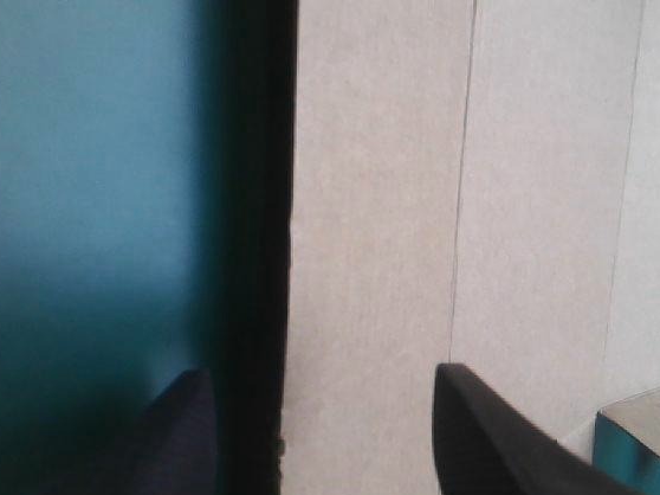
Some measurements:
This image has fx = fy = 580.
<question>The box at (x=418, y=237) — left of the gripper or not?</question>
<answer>no</answer>
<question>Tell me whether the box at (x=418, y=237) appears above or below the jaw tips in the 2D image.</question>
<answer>above</answer>
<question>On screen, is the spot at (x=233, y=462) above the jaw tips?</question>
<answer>no</answer>
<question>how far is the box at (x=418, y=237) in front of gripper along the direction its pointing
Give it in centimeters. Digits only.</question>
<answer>8.0</answer>
